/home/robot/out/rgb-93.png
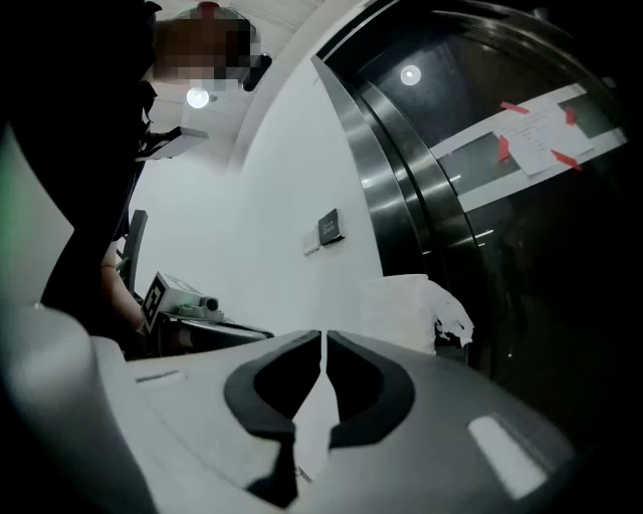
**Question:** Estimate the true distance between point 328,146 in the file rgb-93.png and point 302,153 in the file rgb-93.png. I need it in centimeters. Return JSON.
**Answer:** {"value_cm": 20.0}

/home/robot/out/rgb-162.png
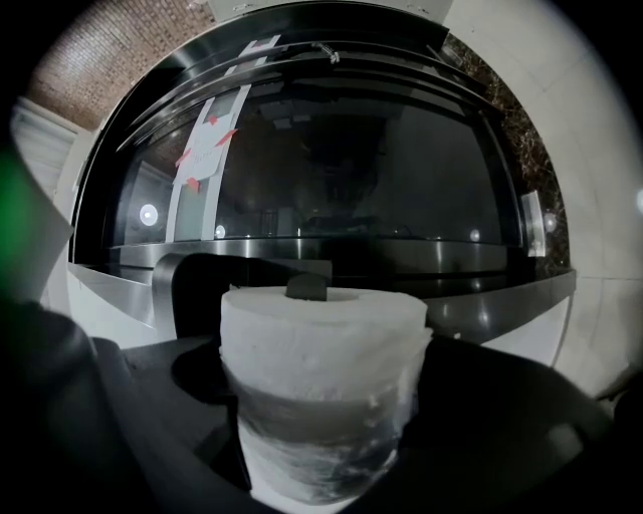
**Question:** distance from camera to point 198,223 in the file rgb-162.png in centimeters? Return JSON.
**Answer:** {"value_cm": 39.8}

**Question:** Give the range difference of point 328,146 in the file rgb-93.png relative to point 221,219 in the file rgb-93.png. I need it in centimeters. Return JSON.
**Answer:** {"value_cm": -159.7}

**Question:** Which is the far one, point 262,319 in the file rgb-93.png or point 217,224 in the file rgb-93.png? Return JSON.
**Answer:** {"value": "point 217,224 in the file rgb-93.png"}

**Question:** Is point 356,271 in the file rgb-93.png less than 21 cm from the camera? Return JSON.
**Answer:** {"value": false}

